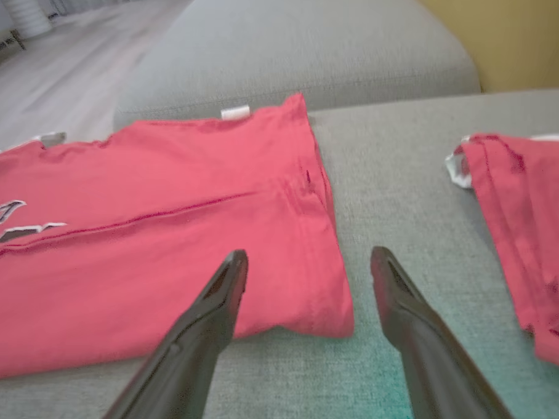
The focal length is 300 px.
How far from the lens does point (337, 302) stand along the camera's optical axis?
0.116 metres

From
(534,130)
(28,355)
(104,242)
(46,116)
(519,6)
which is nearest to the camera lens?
(28,355)

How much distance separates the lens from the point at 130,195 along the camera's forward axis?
8.47 inches

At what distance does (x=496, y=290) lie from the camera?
124 mm

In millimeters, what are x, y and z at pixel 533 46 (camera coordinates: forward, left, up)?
(353, -310, 201)

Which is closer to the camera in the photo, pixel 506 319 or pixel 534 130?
pixel 506 319

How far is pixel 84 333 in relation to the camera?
0.138 meters

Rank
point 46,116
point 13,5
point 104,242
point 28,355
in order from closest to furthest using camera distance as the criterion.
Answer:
point 28,355 → point 104,242 → point 46,116 → point 13,5

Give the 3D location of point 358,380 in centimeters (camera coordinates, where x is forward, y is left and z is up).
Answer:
(10.8, -3.0, -6.5)

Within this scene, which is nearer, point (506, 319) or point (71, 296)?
point (506, 319)

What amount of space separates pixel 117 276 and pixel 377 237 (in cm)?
13.5

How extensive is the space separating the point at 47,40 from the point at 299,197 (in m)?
3.197

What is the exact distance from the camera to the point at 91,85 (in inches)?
61.98

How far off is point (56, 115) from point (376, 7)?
1.400 meters

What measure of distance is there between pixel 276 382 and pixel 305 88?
0.379 metres

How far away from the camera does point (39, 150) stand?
299mm

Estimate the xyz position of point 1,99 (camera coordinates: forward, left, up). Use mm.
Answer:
(1683, 1448, 574)

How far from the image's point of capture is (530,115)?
23.4 cm

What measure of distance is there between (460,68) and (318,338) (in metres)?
0.442

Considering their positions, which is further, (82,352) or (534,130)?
(534,130)

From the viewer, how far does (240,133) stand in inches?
10.64

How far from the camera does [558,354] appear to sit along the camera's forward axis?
90 millimetres

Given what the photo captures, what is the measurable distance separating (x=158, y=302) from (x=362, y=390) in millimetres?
97
